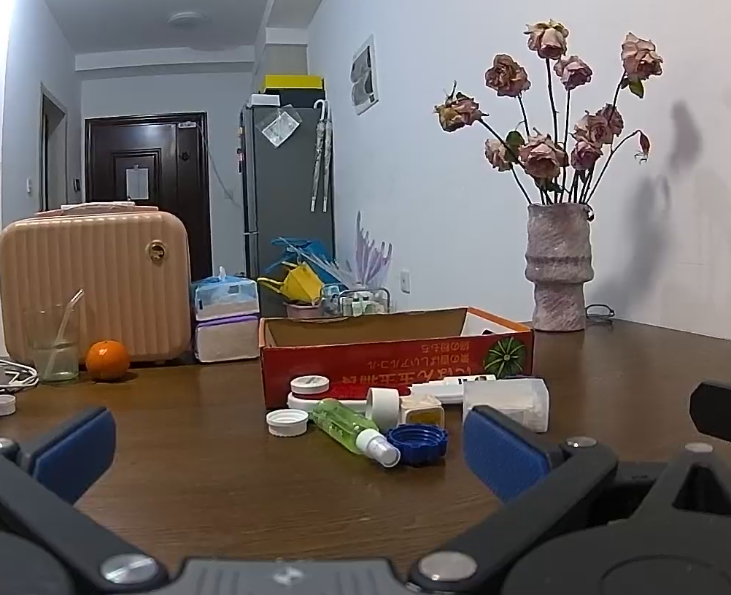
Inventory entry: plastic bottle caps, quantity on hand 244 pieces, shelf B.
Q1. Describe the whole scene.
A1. A gripper with blue pads faces a table holding an open red box, with small bottles and caps gathered in front of it. A ribbed pink case, a glass and an orange fruit are on the left, and a vase of drooping pink flowers is on the right. Behind the table there is a room with a dark door and a grey fridge.

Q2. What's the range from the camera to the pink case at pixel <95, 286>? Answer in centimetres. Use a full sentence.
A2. The z-distance from the camera to the pink case at pixel <95, 286> is 74.2 cm.

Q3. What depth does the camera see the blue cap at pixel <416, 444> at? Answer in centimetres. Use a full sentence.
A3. Along the camera's viewing axis, the blue cap at pixel <416, 444> is 44.5 cm out.

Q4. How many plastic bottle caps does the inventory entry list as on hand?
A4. The entry lists 244 pieces on hand.

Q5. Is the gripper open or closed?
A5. The gripper is open, with its two jaws spread well apart.

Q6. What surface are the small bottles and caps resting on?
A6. A brown wooden table

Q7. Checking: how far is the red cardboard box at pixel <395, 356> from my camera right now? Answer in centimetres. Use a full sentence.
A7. Seen from the camera, the red cardboard box at pixel <395, 356> lies at a depth of 62.6 cm.

